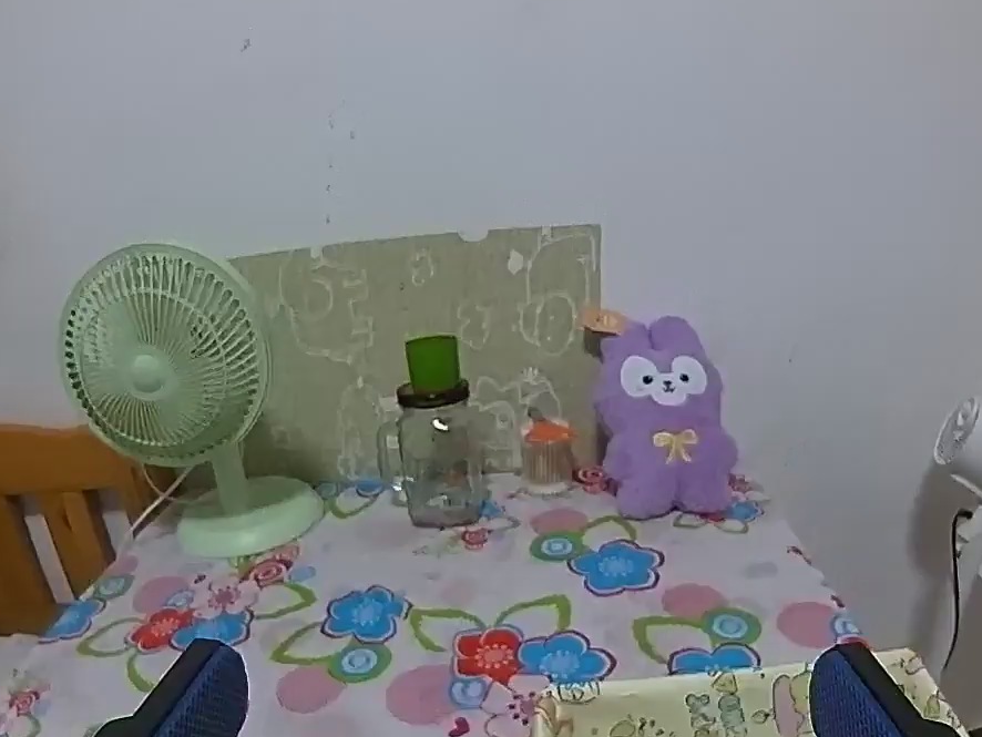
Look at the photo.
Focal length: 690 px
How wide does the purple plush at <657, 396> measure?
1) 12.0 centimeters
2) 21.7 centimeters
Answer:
1
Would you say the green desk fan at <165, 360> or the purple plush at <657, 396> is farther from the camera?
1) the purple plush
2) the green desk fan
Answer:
1
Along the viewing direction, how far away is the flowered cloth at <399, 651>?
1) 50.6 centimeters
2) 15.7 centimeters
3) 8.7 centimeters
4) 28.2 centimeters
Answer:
1
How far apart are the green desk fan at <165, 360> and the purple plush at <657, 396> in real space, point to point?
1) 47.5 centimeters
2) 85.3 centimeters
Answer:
1
